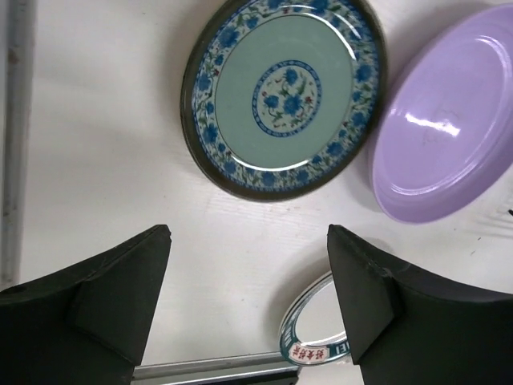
Horizontally, is the plain lavender round plate near <444, 138> on the left of the gripper?
[a] No
[b] Yes
-> [a] No
So in this frame, is the gripper off to the right or the left of the matching teal-rimmed plate near <285, 75>?
[a] right
[b] left
-> [b] left
In image coordinates, must the plain lavender round plate near <444, 138> move up or down to reach the matching teal-rimmed plate near <285, 75>?
[a] down
[b] up
-> [b] up
